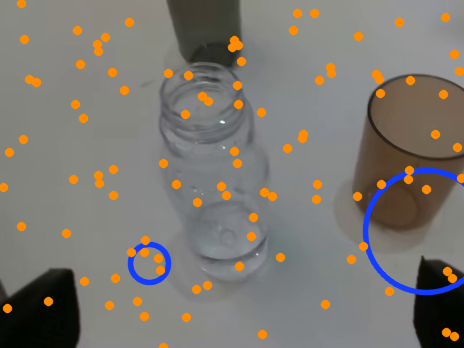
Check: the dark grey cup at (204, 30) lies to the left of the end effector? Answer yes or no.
yes
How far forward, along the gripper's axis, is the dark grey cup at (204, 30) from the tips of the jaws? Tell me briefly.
Close to 32.7 cm.
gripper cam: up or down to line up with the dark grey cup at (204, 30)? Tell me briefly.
Up, in the camera frame.
